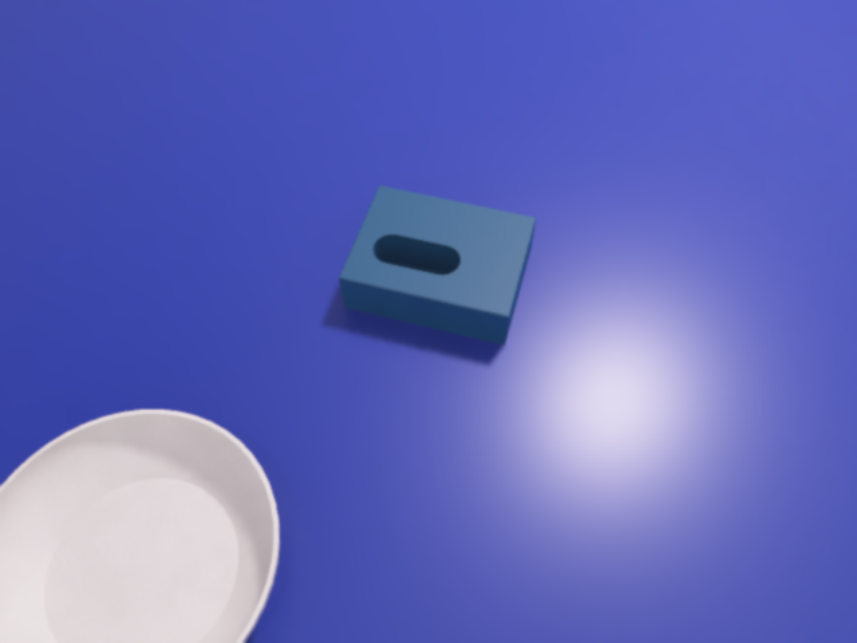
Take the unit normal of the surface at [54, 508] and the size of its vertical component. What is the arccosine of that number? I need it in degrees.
38
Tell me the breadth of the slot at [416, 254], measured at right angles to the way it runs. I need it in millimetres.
16
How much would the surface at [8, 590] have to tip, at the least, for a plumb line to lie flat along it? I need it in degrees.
48
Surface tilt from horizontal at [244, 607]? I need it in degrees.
40
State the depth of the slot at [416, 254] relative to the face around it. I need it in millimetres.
19
